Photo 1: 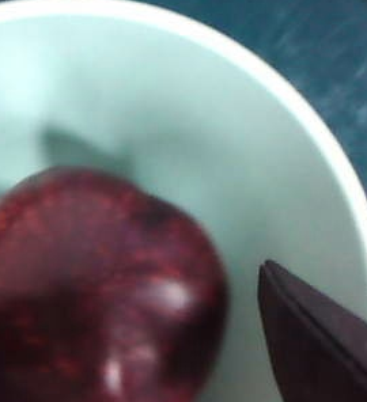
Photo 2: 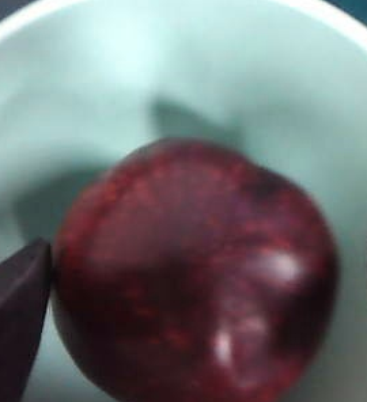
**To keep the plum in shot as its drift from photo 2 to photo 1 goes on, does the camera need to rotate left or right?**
Left.

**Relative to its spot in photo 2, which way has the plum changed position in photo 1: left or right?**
Left.

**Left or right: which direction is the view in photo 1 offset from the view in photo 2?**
Right.

